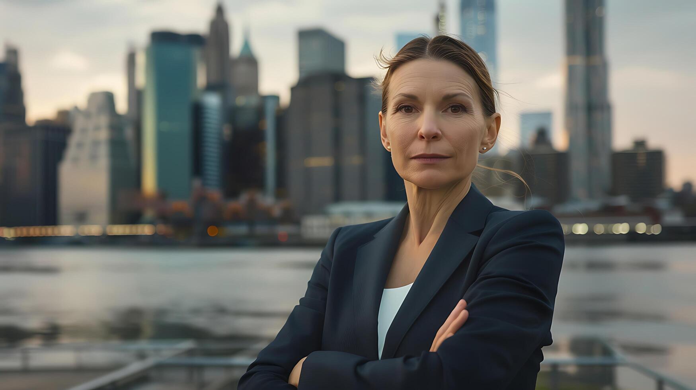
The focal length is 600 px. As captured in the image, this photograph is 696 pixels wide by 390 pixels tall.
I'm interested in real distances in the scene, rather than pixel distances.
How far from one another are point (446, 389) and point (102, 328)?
32427mm

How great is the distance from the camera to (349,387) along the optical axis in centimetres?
154

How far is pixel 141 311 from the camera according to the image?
127 feet

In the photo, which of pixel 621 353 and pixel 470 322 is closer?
pixel 470 322

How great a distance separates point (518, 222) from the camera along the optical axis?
1591 mm

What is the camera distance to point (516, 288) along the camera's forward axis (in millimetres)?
1504

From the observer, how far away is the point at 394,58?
172 centimetres

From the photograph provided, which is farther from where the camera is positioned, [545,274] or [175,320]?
[175,320]

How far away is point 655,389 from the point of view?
16.1 ft

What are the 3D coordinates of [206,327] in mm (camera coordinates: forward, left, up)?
(29891, 7028, -6602)

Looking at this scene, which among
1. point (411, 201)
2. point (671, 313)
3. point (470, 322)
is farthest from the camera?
point (671, 313)

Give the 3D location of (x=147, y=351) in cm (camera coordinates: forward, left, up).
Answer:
(757, 253, -198)

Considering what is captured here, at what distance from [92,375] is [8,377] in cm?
118

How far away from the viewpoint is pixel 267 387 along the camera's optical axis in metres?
1.78

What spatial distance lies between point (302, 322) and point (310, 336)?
0.17 ft

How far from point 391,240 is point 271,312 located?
37356 mm

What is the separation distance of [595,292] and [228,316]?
35231mm

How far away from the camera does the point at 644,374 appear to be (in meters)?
5.12

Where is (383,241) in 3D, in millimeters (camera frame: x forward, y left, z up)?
(1816, -108, -140)

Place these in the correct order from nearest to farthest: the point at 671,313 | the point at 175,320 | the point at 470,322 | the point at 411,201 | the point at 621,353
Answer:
the point at 470,322 → the point at 411,201 → the point at 621,353 → the point at 175,320 → the point at 671,313

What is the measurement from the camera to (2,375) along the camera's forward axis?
7.27 meters

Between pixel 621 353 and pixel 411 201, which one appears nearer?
pixel 411 201

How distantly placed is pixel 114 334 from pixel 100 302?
20364mm
